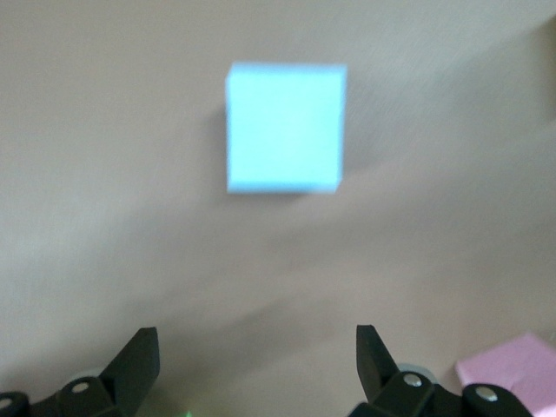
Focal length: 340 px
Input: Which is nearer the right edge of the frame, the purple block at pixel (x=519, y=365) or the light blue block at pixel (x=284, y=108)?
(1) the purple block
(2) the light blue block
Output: (1)
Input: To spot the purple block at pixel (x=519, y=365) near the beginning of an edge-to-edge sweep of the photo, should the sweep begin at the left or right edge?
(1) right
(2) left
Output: (1)
